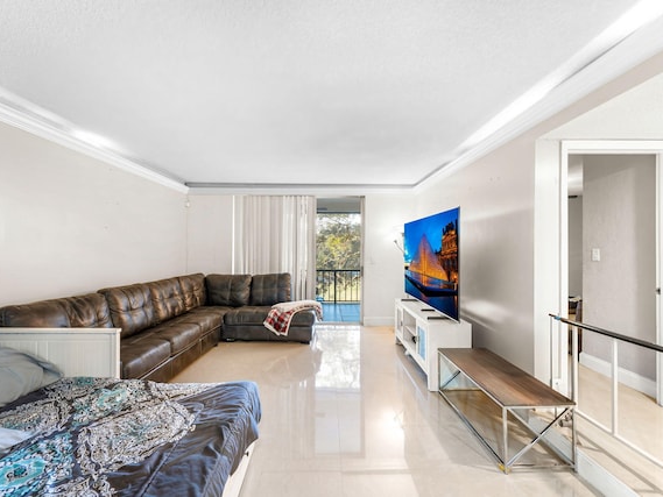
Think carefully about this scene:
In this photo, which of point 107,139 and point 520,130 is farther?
point 107,139

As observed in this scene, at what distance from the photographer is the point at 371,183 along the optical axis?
5224 mm

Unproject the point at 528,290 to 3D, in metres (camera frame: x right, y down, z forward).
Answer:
(1.59, 0.34, 2.49)

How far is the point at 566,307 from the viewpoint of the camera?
2.46 metres

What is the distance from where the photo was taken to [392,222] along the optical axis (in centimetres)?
551

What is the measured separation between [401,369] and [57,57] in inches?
150

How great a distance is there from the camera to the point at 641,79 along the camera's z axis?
1.65 meters

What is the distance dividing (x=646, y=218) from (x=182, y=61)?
3896 millimetres

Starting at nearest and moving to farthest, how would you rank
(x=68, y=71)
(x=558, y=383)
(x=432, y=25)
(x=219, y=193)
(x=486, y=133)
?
1. (x=432, y=25)
2. (x=68, y=71)
3. (x=558, y=383)
4. (x=486, y=133)
5. (x=219, y=193)

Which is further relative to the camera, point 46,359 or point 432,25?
point 46,359

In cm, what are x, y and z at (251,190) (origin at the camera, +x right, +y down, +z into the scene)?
(-142, -103, 533)

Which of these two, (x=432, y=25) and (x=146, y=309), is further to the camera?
(x=146, y=309)

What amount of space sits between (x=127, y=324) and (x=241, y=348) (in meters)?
1.46

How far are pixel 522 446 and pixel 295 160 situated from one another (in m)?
3.51

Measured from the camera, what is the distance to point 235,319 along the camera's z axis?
438cm

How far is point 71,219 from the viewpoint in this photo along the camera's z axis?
2.94 metres

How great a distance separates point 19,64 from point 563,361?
4226mm

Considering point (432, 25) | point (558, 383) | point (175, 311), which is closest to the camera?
point (432, 25)

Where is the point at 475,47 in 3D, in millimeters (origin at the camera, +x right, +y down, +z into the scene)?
(783, -1096, 1666)

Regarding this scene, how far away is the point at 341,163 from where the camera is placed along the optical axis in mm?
4025

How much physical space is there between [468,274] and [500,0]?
2728 millimetres

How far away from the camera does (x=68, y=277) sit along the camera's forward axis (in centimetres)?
291

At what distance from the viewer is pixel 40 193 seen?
2.62 meters
